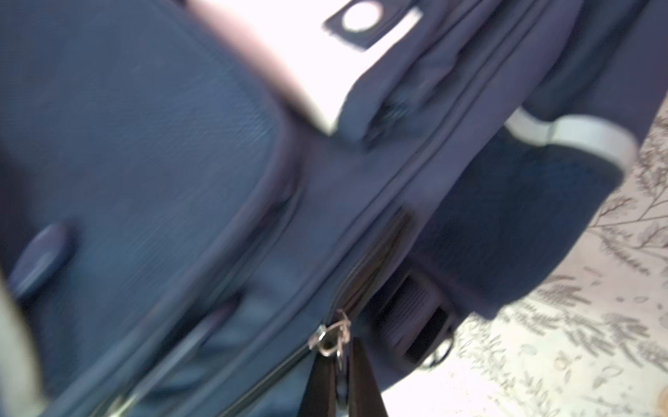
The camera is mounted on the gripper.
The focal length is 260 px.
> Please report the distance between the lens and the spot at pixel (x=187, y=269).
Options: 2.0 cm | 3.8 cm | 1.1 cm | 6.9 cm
6.9 cm
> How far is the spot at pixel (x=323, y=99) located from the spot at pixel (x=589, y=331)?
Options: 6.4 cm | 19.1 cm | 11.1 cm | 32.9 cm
19.1 cm
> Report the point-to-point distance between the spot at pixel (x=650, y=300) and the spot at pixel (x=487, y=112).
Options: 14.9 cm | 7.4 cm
14.9 cm
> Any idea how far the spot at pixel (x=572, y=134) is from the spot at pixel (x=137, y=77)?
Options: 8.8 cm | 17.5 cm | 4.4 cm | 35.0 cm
17.5 cm
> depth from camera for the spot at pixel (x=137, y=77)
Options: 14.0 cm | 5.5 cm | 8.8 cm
8.8 cm
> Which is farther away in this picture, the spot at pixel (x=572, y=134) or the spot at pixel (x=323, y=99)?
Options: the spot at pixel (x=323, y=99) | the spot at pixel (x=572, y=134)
the spot at pixel (x=572, y=134)
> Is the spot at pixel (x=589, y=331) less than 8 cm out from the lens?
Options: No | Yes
No
